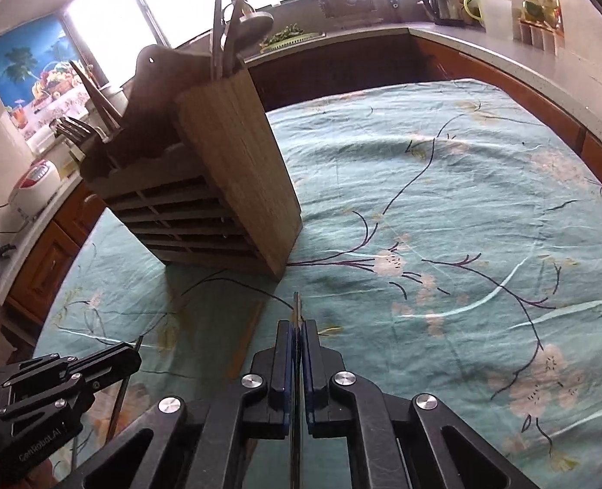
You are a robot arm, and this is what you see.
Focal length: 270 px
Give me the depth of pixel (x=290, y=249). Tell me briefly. Pixel (x=290, y=249) is at a depth of 20.5 centimeters.
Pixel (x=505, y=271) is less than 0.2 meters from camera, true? yep
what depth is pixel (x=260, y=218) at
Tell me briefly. Measured from the camera, pixel (x=260, y=218) is 16.4 centimeters away.
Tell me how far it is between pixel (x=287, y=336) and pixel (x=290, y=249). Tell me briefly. The direct distance between pixel (x=287, y=336) and pixel (x=290, y=249) works out to 10.6 centimeters.
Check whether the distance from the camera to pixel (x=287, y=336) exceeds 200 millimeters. nope
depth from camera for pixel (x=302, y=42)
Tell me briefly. Seen from the camera, pixel (x=302, y=42) lies at a depth of 91.1 centimeters.
